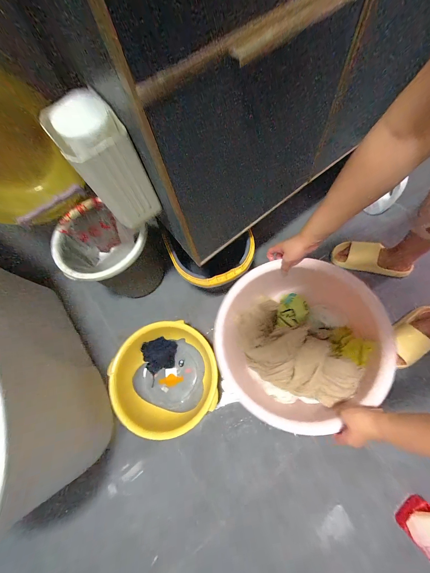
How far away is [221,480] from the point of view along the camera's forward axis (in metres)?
0.572

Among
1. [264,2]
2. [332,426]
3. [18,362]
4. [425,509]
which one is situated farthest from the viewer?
[18,362]

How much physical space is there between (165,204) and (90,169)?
0.532ft

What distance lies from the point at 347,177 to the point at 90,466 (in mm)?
917

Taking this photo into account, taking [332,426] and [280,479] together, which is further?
[280,479]

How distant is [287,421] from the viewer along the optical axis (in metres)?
0.493

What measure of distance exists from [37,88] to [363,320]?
0.786 m

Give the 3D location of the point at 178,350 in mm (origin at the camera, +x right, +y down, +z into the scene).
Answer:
(-119, 207, 720)

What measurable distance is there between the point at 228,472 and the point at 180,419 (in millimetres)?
180

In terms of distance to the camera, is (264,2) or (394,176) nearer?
(264,2)

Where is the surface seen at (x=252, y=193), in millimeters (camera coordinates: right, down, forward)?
(88, -216, 516)

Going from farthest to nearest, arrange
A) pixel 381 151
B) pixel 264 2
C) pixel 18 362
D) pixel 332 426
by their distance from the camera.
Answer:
pixel 18 362
pixel 332 426
pixel 381 151
pixel 264 2

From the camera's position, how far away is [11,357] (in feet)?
2.233

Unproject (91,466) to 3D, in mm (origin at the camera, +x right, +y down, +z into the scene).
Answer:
(-346, 504, 623)

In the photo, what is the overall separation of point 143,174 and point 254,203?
0.879 ft

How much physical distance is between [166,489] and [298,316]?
55.9 centimetres

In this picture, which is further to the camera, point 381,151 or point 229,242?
point 229,242

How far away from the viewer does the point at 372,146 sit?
31.0cm

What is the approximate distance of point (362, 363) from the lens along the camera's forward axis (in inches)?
19.02

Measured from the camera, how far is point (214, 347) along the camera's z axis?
2.062 feet

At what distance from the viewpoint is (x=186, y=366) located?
0.715m

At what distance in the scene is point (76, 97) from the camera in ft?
1.071

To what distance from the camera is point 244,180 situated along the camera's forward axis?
471 mm
